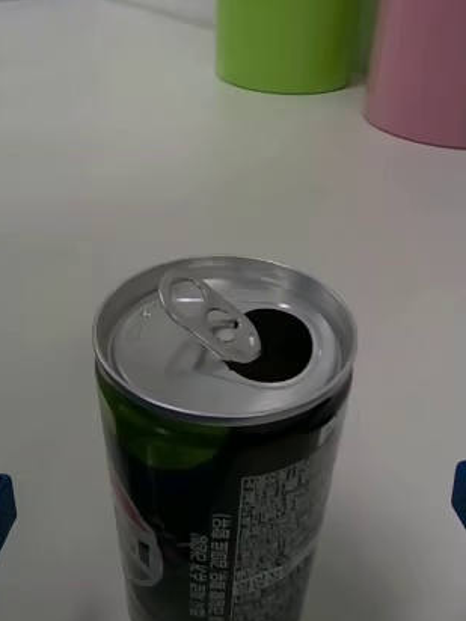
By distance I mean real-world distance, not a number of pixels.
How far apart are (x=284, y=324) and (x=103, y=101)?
20.00 inches

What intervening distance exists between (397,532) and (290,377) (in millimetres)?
113

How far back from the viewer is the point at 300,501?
12.3cm

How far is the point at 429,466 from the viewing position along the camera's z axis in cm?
22.4

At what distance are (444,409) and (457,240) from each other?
15.9 cm

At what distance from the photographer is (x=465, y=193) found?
43.0 cm

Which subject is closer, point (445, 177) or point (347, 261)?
point (347, 261)

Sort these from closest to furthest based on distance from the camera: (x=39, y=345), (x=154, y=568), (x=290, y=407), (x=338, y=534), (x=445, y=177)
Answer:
(x=290, y=407) → (x=154, y=568) → (x=338, y=534) → (x=39, y=345) → (x=445, y=177)

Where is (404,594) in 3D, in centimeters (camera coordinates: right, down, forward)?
(5.3, 8.8, 18.2)

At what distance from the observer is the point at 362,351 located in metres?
0.278

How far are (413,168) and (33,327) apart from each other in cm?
32.4

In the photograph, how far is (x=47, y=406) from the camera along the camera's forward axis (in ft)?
0.786

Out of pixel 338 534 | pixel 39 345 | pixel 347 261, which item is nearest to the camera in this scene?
pixel 338 534

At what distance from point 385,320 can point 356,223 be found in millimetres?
105

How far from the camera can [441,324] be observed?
0.299 meters

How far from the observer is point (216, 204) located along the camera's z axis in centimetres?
39.8

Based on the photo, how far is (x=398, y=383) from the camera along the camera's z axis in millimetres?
261

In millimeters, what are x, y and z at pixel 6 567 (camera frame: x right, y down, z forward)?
(-71, 81, 183)

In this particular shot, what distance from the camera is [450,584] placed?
0.185m

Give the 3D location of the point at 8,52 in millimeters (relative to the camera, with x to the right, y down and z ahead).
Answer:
(-271, -312, 711)

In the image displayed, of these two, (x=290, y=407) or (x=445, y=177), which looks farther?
(x=445, y=177)

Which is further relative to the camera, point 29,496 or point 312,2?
point 312,2

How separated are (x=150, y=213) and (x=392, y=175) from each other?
19.3cm
